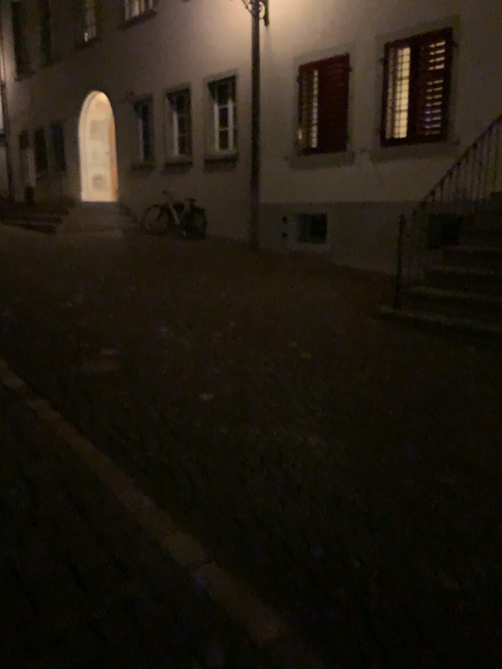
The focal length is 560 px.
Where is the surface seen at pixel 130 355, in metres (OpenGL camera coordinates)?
(-0.96, -0.23, -4.53)

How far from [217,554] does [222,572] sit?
12cm

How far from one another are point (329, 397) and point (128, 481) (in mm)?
1625

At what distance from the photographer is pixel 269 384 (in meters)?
4.03

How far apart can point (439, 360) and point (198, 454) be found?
254 centimetres

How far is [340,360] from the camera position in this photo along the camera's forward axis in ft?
15.2

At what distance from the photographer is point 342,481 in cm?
283

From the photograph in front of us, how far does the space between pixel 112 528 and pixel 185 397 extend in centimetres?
144

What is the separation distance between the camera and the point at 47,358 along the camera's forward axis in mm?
4410

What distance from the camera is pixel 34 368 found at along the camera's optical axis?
13.7 ft

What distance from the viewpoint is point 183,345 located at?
4.86m

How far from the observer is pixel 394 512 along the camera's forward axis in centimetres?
259

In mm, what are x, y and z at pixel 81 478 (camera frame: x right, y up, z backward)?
(-817, -731, -2725)

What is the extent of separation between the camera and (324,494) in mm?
2713

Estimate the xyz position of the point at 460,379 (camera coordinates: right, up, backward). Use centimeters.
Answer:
(160, -40, -430)

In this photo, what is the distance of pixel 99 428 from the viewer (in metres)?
3.25
